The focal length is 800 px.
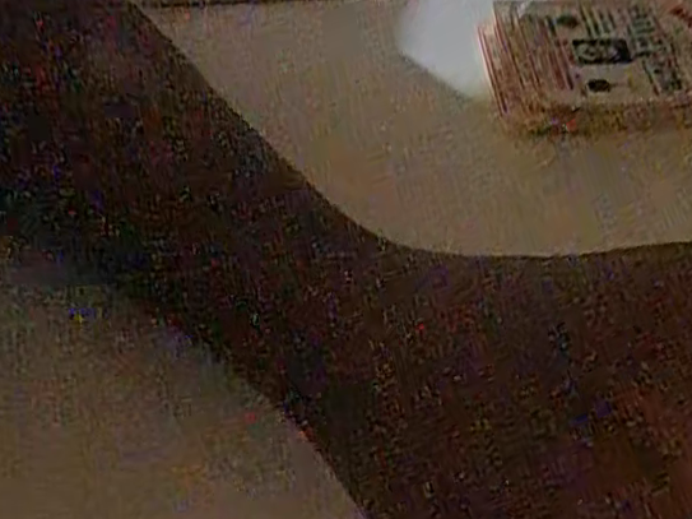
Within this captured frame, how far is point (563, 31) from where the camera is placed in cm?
27.0

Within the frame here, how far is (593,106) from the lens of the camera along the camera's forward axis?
0.258 metres

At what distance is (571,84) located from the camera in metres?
0.258

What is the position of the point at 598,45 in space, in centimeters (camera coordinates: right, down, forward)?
(8.6, -7.3, 26.9)

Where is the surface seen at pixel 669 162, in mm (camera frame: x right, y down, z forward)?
(110, -33, 270)

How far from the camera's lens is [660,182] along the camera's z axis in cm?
27.6

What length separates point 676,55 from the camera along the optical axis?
262mm

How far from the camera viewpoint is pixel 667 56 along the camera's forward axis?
0.263 m

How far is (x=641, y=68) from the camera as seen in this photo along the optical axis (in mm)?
261

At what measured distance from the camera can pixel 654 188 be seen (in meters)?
0.278

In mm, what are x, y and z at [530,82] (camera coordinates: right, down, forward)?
(58, -56, 251)

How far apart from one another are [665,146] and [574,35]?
0.048 m

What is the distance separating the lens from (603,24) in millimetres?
274
